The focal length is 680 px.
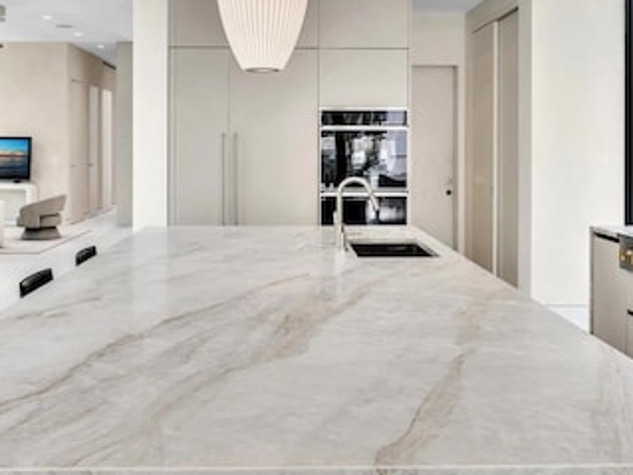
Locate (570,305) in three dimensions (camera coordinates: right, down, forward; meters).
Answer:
(1.86, 0.48, 5.13)

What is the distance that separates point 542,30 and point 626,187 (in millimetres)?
1288

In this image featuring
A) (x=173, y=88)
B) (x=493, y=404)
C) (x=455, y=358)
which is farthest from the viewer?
(x=173, y=88)

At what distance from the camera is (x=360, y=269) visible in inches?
93.5

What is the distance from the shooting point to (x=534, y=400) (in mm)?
1151

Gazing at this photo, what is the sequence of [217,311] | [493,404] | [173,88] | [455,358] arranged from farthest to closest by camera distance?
[173,88]
[217,311]
[455,358]
[493,404]

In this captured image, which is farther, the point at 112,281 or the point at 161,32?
the point at 161,32

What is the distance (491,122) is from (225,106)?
2.41 meters

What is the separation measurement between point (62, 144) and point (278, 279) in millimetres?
9541

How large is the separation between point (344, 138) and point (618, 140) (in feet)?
6.55

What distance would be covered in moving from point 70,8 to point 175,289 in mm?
6752

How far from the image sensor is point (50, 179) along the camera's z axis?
10750 mm

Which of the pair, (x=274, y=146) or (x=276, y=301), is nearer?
(x=276, y=301)

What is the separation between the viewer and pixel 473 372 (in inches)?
50.7

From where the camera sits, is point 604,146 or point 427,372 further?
point 604,146

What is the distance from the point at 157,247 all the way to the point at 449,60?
4.60 meters

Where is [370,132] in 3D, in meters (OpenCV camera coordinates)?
(0.38, -0.76, 4.80)

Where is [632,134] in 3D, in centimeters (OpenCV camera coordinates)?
(228, -76, 493)

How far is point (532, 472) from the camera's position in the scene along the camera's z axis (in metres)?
0.92

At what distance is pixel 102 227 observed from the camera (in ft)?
35.2

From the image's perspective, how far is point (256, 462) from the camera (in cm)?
92

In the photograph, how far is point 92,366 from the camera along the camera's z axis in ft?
4.24

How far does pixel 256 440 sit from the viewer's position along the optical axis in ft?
3.21
